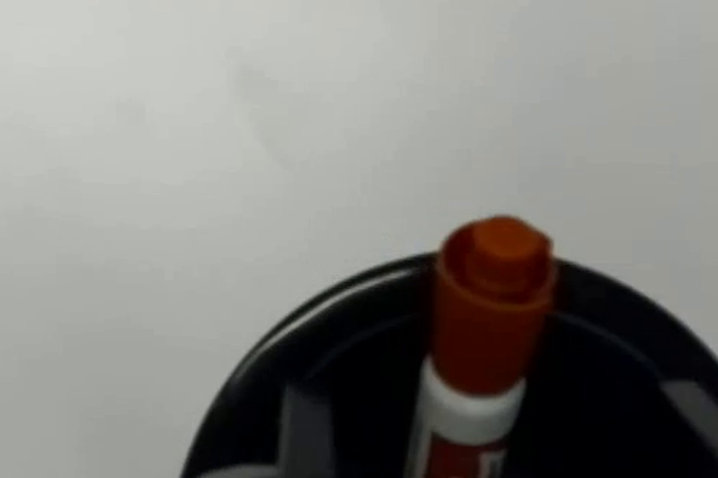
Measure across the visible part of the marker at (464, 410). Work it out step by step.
True span ≈ 1.6 cm
Opposite edges: (418, 404), (516, 418)
Apparent span = sqrt((516 - 418)^2 + (418 - 404)^2) = 99 px
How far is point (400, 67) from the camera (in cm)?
26.5
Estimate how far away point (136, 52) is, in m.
0.26
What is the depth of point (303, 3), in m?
0.27
